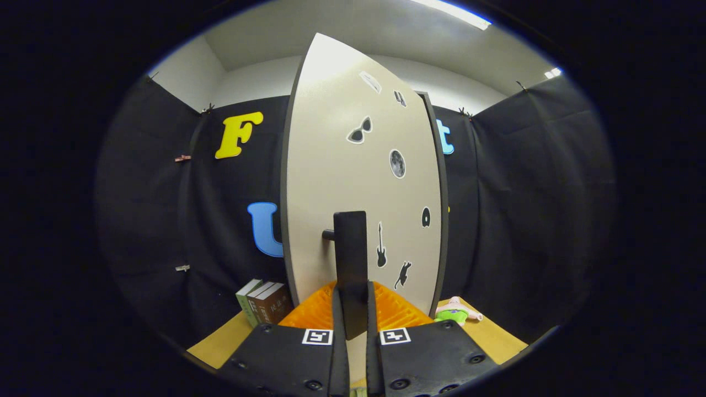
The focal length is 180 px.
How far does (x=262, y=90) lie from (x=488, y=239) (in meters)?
1.764

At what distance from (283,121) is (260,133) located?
0.135 m

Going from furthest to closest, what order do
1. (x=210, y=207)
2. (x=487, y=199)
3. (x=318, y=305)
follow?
(x=487, y=199)
(x=210, y=207)
(x=318, y=305)

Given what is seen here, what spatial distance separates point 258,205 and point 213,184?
1.037 ft

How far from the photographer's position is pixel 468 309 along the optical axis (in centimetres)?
53.6

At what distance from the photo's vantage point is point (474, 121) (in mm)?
943

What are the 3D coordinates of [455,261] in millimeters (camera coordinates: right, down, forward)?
(625, 403, 980)

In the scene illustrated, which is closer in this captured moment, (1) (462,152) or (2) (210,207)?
(2) (210,207)

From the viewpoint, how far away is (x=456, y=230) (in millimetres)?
975

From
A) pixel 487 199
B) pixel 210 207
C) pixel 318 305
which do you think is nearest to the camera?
pixel 318 305

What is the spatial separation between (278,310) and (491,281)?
1.185 meters

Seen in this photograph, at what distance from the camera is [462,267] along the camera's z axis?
98.3 centimetres

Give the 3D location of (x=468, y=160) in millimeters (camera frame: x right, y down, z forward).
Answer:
(712, -336, 971)

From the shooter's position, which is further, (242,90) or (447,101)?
(447,101)

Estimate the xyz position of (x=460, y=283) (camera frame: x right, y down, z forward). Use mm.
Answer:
(707, 608, 985)

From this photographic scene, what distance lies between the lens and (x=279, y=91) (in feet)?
2.577

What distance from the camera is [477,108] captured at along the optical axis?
99.9 cm

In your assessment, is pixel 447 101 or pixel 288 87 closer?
pixel 288 87

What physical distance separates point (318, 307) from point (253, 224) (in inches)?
31.27

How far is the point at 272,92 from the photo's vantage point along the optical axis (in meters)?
0.780

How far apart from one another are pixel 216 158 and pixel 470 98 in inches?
72.52

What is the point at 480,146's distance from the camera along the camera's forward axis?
94.2 centimetres

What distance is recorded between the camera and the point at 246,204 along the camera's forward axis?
735mm
